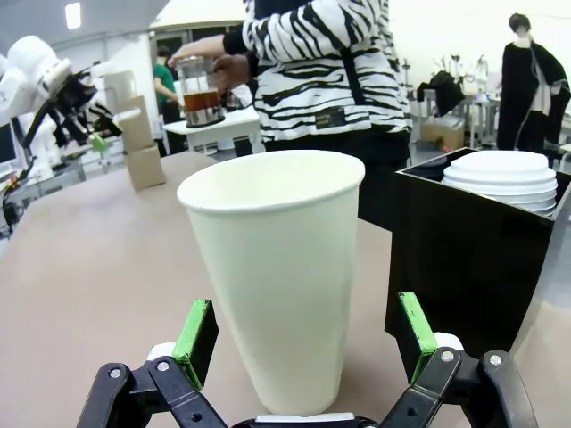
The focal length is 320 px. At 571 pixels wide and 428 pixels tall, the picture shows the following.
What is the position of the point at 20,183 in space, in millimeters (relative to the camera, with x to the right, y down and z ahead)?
(-1951, -285, 1808)

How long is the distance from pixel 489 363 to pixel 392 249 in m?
0.153

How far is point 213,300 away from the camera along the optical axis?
324mm

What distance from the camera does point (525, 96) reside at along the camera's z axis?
2.074 meters

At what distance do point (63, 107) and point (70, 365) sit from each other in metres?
0.512

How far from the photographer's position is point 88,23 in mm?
3830

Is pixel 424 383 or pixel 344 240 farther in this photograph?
pixel 344 240

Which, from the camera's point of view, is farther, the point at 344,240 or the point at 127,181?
the point at 127,181

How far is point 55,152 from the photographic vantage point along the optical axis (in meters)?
2.440

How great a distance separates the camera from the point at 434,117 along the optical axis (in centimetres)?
419.8

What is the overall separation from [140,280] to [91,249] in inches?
6.66

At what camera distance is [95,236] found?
1.672 ft

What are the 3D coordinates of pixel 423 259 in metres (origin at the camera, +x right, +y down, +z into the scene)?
(0.095, 0.026, 0.209)

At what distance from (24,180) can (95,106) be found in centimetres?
196.2

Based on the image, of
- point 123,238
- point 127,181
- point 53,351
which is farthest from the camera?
point 127,181

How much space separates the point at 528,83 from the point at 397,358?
2.944 meters

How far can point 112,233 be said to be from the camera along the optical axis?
519 mm

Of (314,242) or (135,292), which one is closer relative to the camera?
(314,242)

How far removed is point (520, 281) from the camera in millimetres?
147

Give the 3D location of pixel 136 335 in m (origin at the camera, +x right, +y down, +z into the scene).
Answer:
(-0.146, 0.112, 0.283)

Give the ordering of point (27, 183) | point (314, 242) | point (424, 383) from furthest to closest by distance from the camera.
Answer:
point (27, 183) → point (314, 242) → point (424, 383)

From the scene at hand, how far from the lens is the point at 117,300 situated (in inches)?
13.31

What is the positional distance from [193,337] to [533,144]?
3051mm
